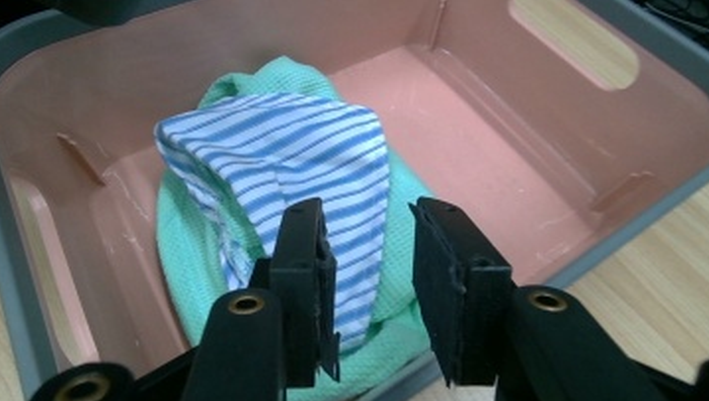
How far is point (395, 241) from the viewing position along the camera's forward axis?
20.0 cm

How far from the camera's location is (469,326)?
7.4cm

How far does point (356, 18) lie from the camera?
264 mm

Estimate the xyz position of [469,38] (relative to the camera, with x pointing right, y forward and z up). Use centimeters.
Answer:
(7.4, 28.3, 10.5)

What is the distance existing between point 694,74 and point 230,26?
0.706ft

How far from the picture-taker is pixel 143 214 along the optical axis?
21.9 centimetres

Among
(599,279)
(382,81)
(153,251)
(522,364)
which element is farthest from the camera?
(382,81)

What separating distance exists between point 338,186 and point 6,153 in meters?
0.133

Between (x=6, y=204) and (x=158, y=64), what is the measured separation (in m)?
0.106

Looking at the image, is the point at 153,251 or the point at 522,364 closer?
the point at 522,364

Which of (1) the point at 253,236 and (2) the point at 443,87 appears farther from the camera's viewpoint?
(2) the point at 443,87

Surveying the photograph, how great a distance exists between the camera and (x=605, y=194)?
9.42 inches

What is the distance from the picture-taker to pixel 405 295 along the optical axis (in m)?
0.190

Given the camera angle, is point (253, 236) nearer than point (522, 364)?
No

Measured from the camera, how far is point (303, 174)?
0.208 m

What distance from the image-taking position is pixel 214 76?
0.236 m

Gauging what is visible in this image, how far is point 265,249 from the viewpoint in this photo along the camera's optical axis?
178 millimetres

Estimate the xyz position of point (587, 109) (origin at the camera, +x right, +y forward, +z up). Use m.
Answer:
(0.125, 0.237, 0.049)

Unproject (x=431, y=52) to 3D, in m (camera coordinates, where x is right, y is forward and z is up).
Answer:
(0.054, 0.305, 0.104)

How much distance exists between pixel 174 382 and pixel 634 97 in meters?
0.238

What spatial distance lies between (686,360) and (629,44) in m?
0.154

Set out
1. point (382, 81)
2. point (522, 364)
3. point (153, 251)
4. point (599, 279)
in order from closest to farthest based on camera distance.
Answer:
point (522, 364) → point (153, 251) → point (599, 279) → point (382, 81)

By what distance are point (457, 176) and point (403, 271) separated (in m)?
0.082
